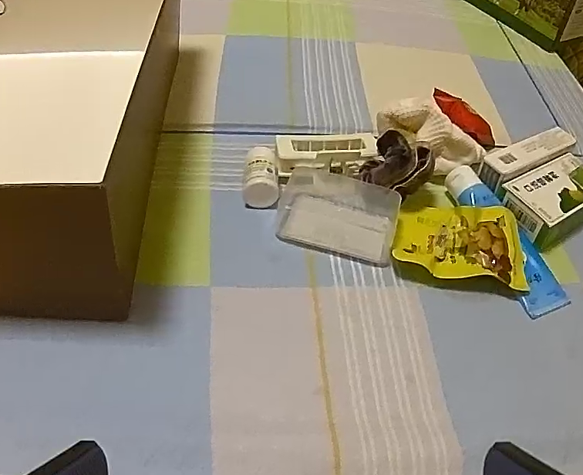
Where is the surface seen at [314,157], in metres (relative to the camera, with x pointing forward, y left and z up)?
(0.443, -0.017, 0.062)

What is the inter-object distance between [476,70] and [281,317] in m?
0.424

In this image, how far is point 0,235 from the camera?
28.5cm

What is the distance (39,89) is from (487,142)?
1.424 ft

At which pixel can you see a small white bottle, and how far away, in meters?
(261, 175), 0.426 meters

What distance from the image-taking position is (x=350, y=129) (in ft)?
1.697

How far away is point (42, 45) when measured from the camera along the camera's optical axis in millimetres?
547

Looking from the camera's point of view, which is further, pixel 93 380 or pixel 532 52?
pixel 532 52

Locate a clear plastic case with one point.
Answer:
[338, 217]

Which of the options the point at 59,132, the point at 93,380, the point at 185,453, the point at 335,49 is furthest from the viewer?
the point at 335,49

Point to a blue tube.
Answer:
(529, 273)

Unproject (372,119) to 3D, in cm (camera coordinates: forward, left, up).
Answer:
(53.2, -7.5, 11.2)

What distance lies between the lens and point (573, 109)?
607mm

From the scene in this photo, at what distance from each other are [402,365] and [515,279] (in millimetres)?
120

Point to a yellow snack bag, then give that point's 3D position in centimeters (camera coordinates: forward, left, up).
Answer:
(464, 246), at (41.1, -12.7, -0.5)

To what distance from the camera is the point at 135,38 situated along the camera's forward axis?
1.817 ft

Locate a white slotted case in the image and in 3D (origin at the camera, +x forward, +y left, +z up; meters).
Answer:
(322, 148), at (0.462, -0.025, 0.072)

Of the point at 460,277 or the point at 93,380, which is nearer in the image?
the point at 93,380

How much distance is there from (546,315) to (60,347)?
340mm

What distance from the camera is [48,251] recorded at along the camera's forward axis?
0.975 feet

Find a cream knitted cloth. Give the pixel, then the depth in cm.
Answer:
[426, 123], 46.7 cm

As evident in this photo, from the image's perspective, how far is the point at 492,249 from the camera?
0.408 meters

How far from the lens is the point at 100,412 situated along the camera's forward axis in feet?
1.008
